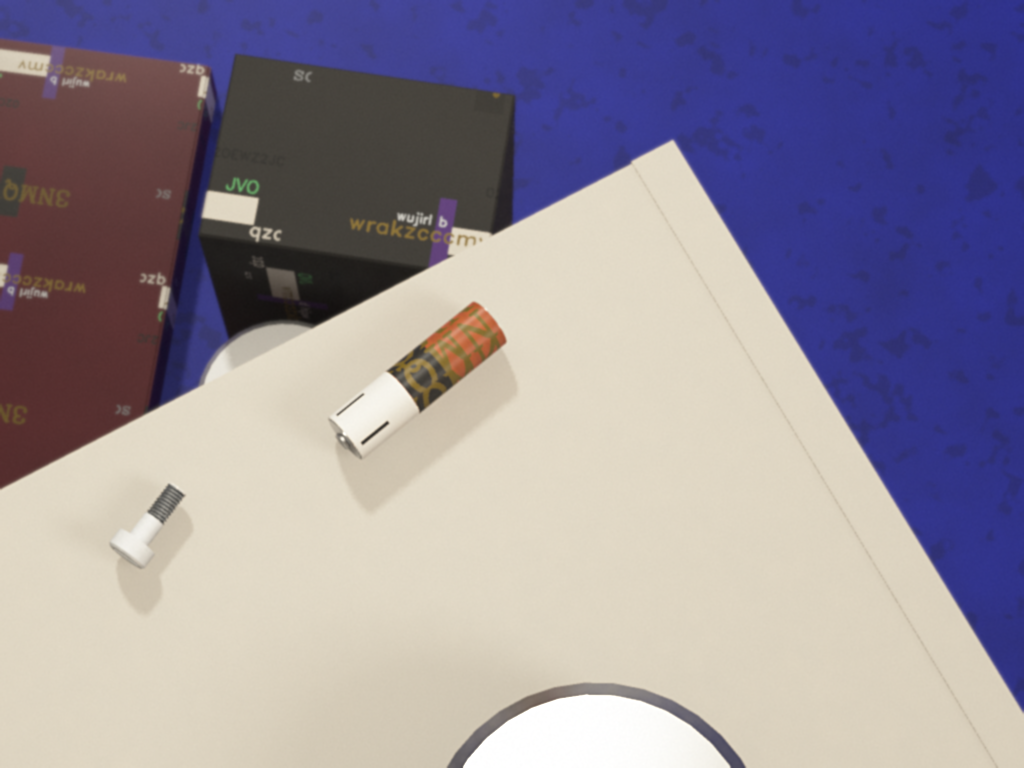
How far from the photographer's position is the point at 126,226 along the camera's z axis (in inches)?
41.38

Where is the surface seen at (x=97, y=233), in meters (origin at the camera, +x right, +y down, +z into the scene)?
(-0.158, -0.057, 1.050)

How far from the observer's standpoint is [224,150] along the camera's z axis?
0.90 meters

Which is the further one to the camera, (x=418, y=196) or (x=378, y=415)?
(x=418, y=196)

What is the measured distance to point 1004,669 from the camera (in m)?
1.03

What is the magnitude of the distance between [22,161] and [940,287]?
358mm

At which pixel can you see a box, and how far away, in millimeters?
(346, 186), 894 millimeters

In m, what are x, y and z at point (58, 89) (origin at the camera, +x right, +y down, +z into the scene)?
(-0.176, -0.114, 1.067)

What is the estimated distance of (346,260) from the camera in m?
0.89

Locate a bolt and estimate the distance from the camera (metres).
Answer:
(147, 528), 0.711 metres

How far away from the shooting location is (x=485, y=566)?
718 mm

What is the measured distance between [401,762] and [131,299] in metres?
0.38

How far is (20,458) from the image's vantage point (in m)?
1.02

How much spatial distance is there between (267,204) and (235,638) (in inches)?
8.61

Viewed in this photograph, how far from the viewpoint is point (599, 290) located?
2.428 feet

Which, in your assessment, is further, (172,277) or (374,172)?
(172,277)

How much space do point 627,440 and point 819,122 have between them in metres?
0.40

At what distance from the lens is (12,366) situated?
103.4 cm

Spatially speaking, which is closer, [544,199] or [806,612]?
[806,612]
